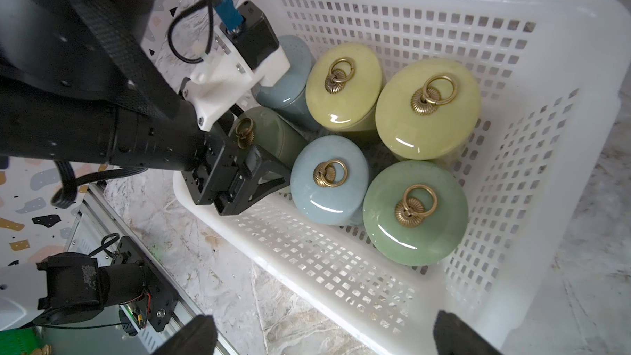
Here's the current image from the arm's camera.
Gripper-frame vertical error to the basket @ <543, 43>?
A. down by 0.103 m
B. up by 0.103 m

B. up by 0.103 m

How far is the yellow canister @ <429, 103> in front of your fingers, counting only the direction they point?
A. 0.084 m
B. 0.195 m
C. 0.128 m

C. 0.128 m

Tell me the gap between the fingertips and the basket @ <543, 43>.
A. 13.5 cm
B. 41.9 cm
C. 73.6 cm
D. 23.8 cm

D. 23.8 cm

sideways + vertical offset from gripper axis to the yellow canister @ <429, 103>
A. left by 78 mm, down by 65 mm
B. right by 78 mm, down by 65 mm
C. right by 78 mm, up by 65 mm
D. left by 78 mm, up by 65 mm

C. right by 78 mm, up by 65 mm

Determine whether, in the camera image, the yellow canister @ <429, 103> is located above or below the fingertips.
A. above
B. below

A. above

